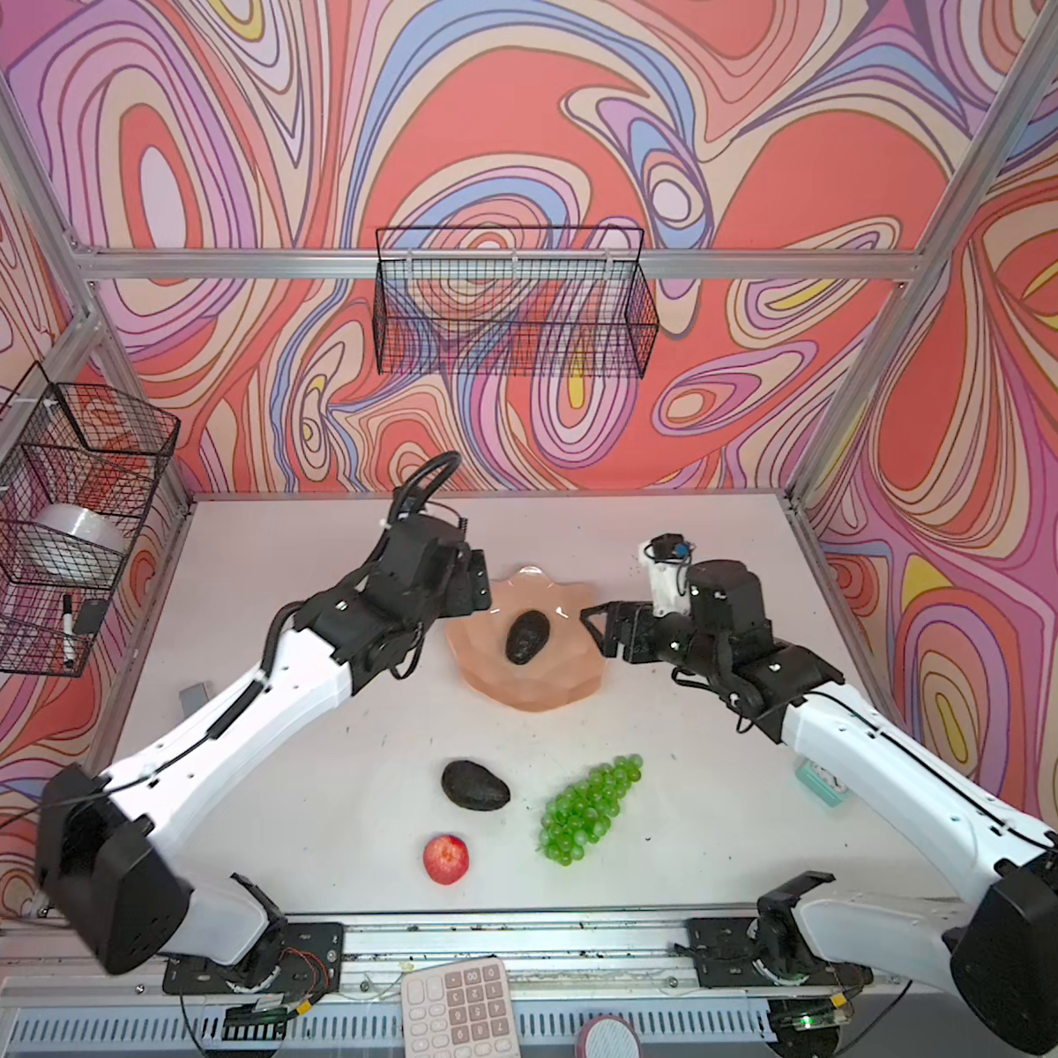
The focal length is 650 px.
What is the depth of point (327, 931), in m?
0.76
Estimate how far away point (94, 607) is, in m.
0.75
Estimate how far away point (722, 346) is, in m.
1.05
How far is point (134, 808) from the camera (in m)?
0.42
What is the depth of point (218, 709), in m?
0.47
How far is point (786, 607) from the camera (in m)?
1.08
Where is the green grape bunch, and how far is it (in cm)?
(574, 821), 81.3 cm
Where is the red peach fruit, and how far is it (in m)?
(446, 857), 0.782 m
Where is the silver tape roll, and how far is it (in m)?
(75, 519), 0.757 m
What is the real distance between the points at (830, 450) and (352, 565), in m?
1.00
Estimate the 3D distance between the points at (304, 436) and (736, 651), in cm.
84.2
